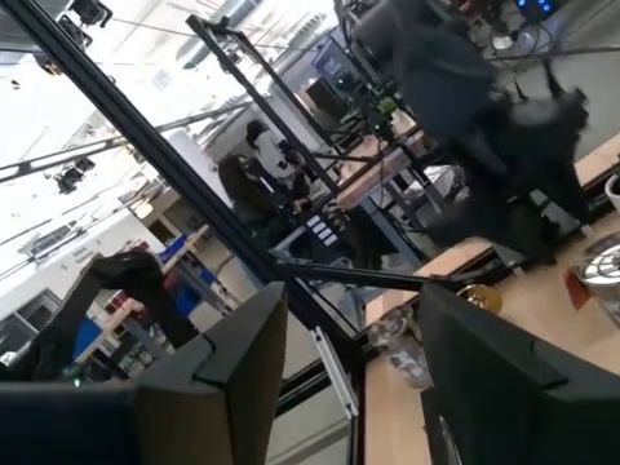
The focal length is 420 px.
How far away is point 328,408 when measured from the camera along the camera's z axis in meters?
0.700

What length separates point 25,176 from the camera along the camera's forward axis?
3283 mm

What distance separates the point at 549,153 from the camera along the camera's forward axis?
0.376 meters

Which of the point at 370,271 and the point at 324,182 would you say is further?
the point at 324,182

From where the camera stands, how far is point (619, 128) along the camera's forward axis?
7.744ft

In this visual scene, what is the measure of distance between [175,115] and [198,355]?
491.0 cm

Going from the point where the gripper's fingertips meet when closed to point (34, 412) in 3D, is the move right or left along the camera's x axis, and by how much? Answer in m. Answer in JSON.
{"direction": "left", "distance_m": 0.035}

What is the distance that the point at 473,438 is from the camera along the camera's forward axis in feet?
0.255

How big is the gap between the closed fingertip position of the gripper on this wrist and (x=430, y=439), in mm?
196

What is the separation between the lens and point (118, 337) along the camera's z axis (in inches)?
146.72

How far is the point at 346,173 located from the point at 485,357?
219.2 centimetres

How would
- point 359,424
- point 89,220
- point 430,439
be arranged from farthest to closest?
point 89,220, point 359,424, point 430,439

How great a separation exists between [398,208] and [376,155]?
1.133 metres

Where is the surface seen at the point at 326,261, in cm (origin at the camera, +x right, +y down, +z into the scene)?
(9.1, 16.0, 233.7)

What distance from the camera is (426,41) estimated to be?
34.5cm

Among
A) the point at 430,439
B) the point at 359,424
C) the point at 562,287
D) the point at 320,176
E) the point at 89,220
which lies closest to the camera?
the point at 430,439

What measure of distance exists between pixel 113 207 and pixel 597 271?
512.8cm

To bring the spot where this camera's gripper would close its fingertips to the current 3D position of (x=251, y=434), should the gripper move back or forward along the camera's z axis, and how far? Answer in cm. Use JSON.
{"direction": "back", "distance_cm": 3.7}

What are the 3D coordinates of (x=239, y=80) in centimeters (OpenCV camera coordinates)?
(-32.6, -70.6, 195.1)

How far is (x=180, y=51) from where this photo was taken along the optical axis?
4542 millimetres

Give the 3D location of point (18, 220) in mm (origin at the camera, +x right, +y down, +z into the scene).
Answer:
(-3075, -130, 4465)

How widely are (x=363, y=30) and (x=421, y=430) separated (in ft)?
1.521

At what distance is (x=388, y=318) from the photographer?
60.0 centimetres

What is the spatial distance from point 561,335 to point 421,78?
0.342m

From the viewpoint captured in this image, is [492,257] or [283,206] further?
[283,206]

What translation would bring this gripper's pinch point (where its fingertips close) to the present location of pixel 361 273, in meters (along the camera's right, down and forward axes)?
(0.070, 0.047, 0.566)

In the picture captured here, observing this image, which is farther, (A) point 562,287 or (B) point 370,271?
(B) point 370,271
